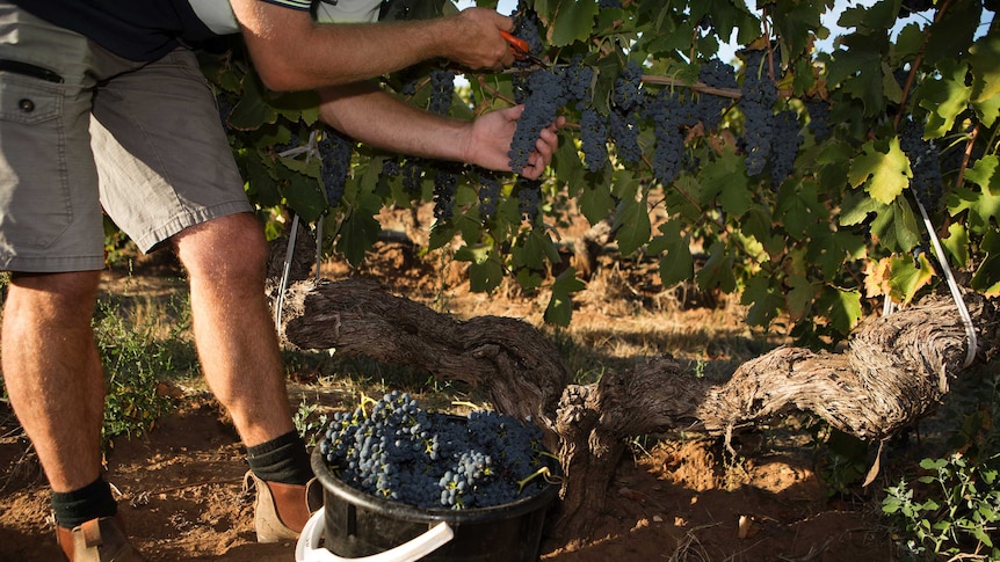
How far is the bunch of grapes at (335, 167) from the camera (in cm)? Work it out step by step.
Endpoints: (332, 128), (332, 207)
Actual size ≈ 28.2 cm
Size in the image = 207 - 128 = 79 px
Focal length ≈ 880 px
Depth = focal length · actual size / size in the image = 880 · 28.2 / 79 = 314.1 cm
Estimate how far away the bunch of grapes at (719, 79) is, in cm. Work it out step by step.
Endpoints: (717, 58), (708, 131)
Actual size ≈ 22.7 cm
Size in the image = √((717 - 708)² + (131 - 58)²) = 74 px
Depth = focal length · actual size / size in the image = 880 · 22.7 / 74 = 269.9 cm
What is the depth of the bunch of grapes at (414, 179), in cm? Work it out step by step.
Endpoints: (413, 158), (413, 196)
Actual size ≈ 14.2 cm
Size in the image = 196 - 158 = 38 px
Depth = focal length · actual size / size in the image = 880 · 14.2 / 38 = 328.8 cm
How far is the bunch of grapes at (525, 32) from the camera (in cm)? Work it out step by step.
Endpoints: (523, 0), (530, 56)
Actual size ≈ 17.6 cm
Size in the image = √((530 - 523)² + (56 - 0)²) = 56 px
Depth = focal length · actual size / size in the image = 880 · 17.6 / 56 = 276.6 cm
